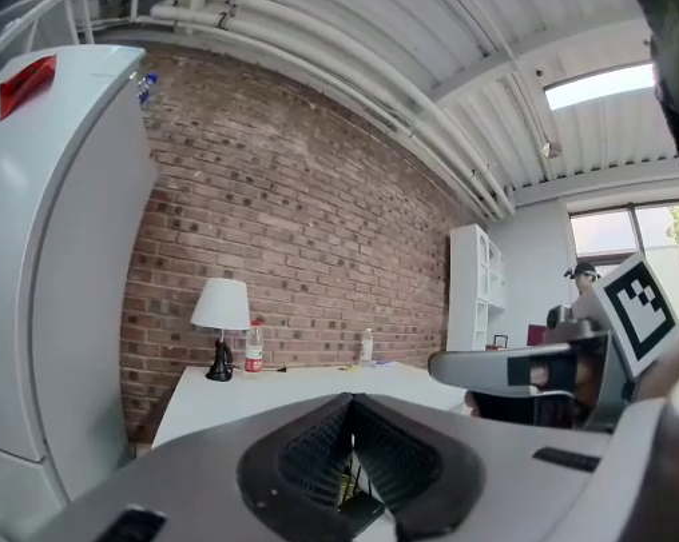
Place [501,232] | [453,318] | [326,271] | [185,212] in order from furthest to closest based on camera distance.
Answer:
1. [501,232]
2. [453,318]
3. [326,271]
4. [185,212]

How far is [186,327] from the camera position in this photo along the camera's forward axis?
69.8 cm

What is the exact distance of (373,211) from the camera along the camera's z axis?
4.407 feet

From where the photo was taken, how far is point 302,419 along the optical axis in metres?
0.070

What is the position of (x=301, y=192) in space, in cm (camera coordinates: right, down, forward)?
(-20.5, -42.6, 107.0)

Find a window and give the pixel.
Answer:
[638, 230]

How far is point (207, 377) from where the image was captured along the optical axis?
1.942 ft

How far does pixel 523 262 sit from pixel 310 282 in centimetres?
274.8

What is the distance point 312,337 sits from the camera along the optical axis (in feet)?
3.274

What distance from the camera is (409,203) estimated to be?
1.588 m

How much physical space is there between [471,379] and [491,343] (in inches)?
110.84

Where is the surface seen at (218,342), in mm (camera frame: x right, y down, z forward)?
(-447, 253, 652)

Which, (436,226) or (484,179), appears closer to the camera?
(436,226)

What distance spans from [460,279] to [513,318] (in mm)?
1272

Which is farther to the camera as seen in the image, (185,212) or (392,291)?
(392,291)

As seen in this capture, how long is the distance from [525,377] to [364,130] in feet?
5.804

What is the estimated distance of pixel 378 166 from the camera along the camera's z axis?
1.442 meters

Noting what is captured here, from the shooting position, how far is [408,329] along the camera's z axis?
140.5cm
